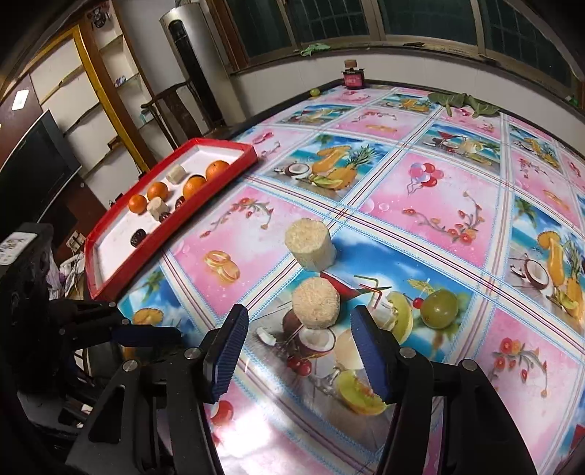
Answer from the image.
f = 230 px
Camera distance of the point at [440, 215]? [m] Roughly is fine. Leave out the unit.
0.17
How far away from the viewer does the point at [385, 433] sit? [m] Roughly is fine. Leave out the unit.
0.09
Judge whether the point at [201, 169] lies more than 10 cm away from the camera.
Yes.
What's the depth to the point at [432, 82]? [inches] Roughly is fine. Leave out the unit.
31
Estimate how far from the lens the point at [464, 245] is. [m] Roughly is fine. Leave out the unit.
0.15
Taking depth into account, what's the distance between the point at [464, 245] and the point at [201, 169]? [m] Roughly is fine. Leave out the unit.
0.38
